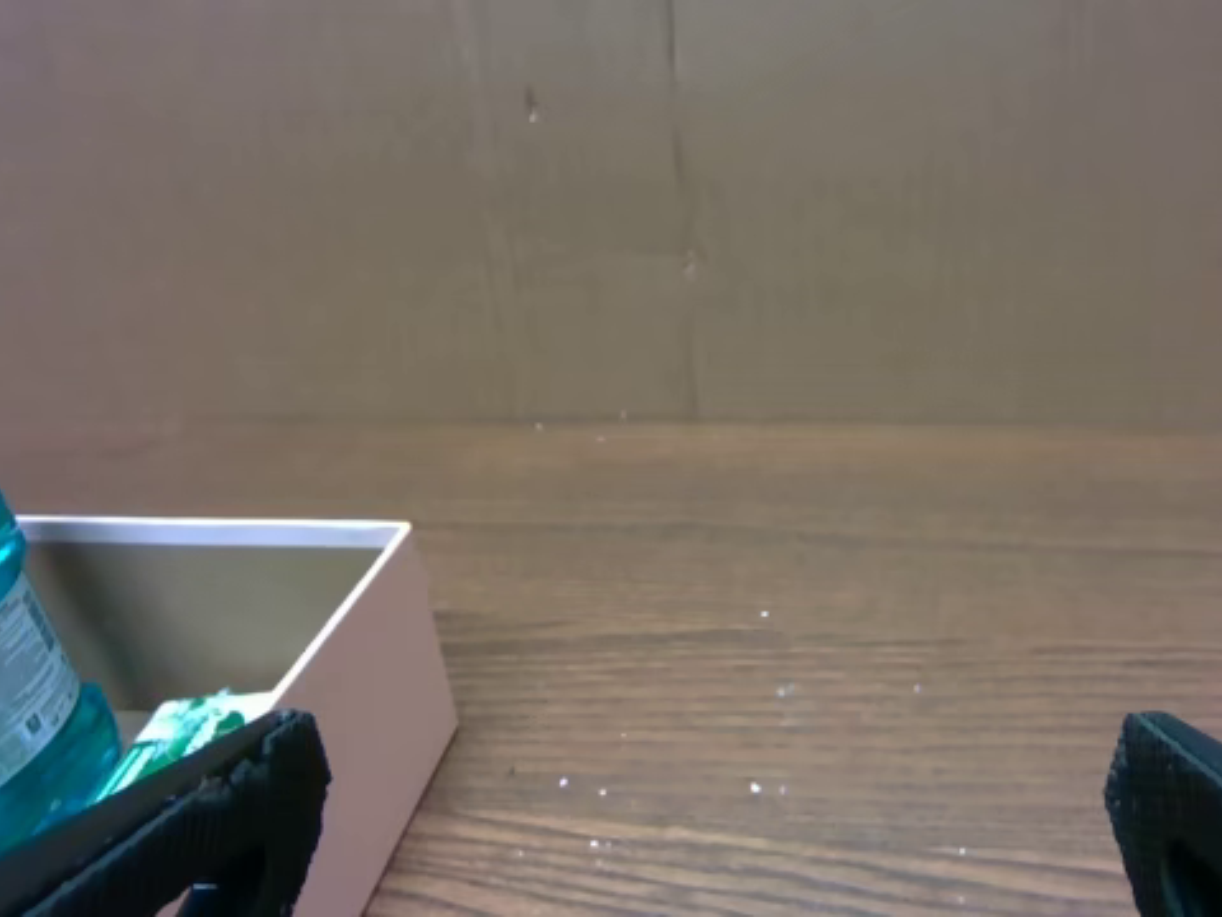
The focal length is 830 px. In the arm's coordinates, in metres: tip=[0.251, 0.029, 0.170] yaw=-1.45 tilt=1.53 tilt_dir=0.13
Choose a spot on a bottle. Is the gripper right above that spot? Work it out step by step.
Bottle: pixel (8, 729)
Spot straight below the gripper: below the image
Offset right in the image ≈ -0.251 m
Offset up in the image ≈ 0.140 m
Image right, in the arm's axes = (cos(yaw), sin(yaw)) = (cos(-1.45), sin(-1.45)) = (0.121, -0.993)
Image up, in the arm's axes = (-sin(yaw), cos(yaw)) = (0.993, 0.121)
Move = offset right × image right + offset up × image up = -0.251 × (0.121, -0.993) + 0.140 × (0.993, 0.121) = (0.109, 0.266) m
New position = tip + move = (0.251, 0.029) + (0.109, 0.266) = (0.360, 0.295) m
Length of the move = √(0.109² + 0.266²) = 0.287 m
Lined up (within 0.02 m)? 0.287 ≥ 0.02, so no
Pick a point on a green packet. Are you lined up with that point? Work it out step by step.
Green packet: pixel (189, 722)
Spot straight below the gripper: below the image
Offset right in the image ≈ -0.212 m
Offset up in the image ≈ 0.170 m
Image right, in the arm's axes = (cos(yaw), sin(yaw)) = (cos(-1.45), sin(-1.45)) = (0.121, -0.993)
Image up, in the arm's axes = (-sin(yaw), cos(yaw)) = (0.993, 0.121)
Move = offset right × image right + offset up × image up = -0.212 × (0.121, -0.993) + 0.170 × (0.993, 0.121) = (0.143, 0.231) m
New position = tip + move = (0.251, 0.029) + (0.143, 0.231) = (0.394, 0.260) m
Length of the move = √(0.143² + 0.231²) = 0.272 m
Lined up (within 0.02 m)? 0.272 ≥ 0.02, so no
